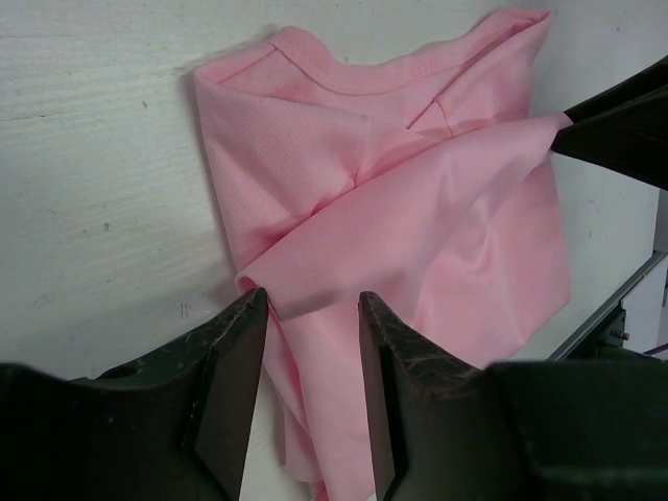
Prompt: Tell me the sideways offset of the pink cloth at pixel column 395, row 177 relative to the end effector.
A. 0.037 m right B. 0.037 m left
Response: A

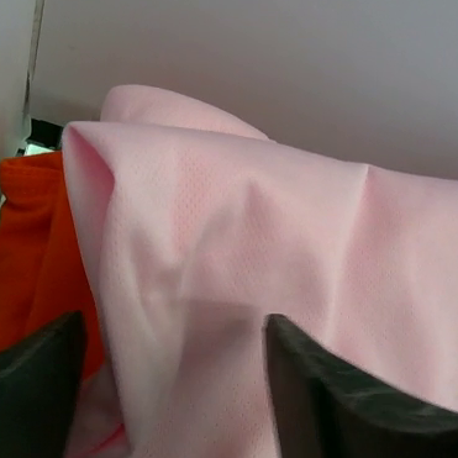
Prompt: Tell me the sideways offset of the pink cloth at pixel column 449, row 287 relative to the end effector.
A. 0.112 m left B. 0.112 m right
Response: B

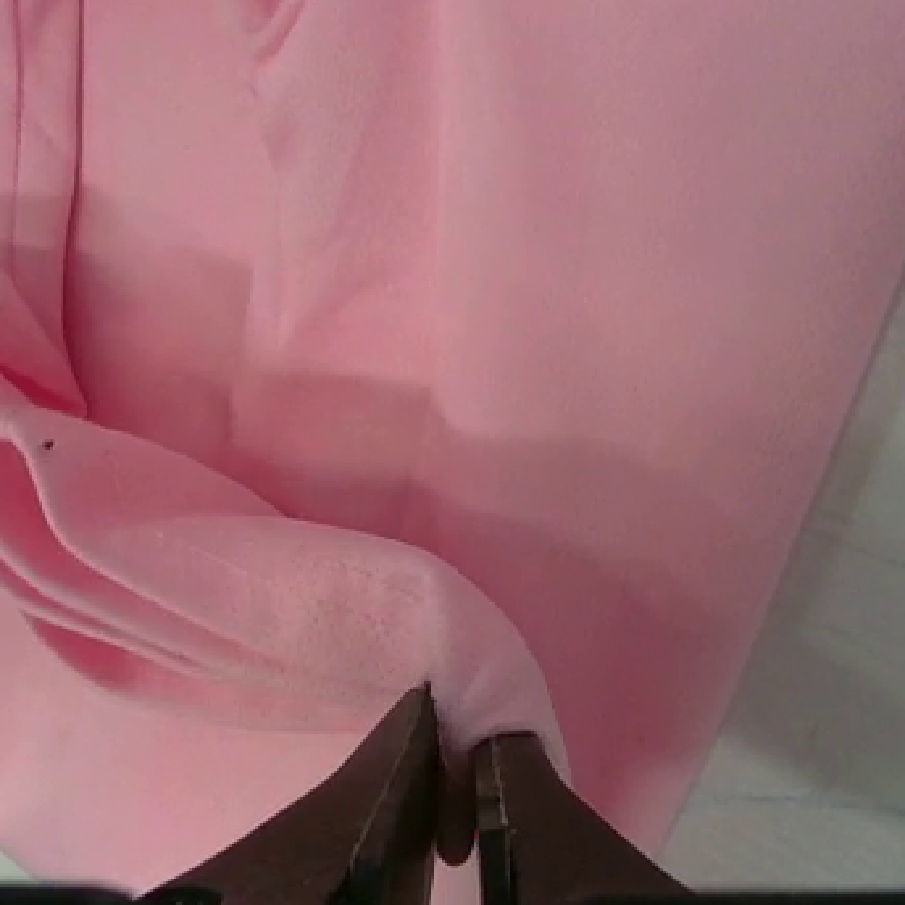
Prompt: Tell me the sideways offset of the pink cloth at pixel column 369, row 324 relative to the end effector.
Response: 0.017 m left.

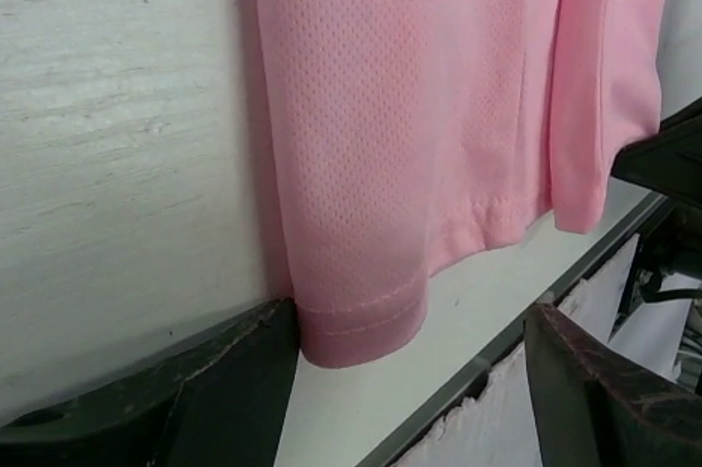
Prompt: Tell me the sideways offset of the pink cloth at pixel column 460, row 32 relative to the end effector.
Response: 0.014 m right.

